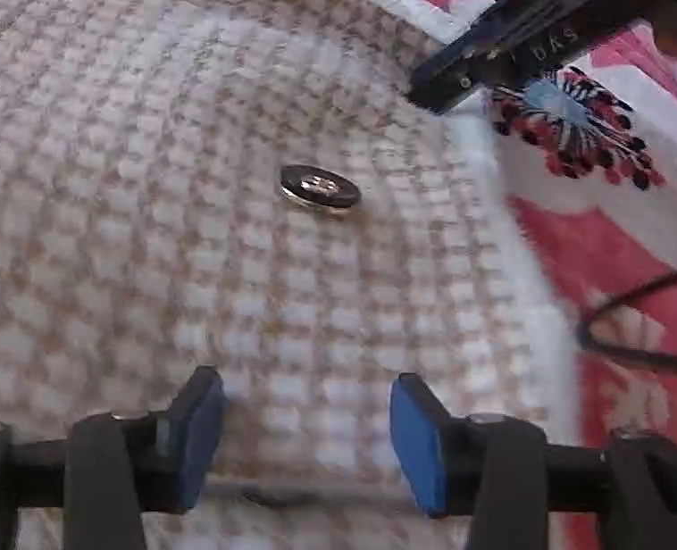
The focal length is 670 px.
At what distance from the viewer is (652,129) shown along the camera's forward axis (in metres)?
0.386

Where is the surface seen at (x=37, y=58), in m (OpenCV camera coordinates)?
(-0.107, -0.075, 0.209)

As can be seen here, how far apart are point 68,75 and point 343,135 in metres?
0.102

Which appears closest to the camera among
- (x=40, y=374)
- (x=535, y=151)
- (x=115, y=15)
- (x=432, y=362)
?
(x=40, y=374)

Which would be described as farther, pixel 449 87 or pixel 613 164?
pixel 613 164

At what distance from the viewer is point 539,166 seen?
1.058ft

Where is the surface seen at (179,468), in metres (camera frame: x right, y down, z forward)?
(-0.023, 0.029, 0.095)

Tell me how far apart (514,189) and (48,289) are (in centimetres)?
21.5

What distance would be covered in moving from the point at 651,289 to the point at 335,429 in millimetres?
201

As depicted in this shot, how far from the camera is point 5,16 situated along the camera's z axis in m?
0.219

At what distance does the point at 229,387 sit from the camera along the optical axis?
16.4 cm

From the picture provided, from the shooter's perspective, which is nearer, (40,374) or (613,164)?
(40,374)

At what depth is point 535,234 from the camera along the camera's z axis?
286 millimetres

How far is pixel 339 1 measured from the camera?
11.61 inches

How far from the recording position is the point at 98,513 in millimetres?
72

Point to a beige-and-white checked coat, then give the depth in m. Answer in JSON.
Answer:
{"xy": [16, 87], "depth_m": 0.195}

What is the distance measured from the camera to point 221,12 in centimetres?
26.8

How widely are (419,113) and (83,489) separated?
22.2cm
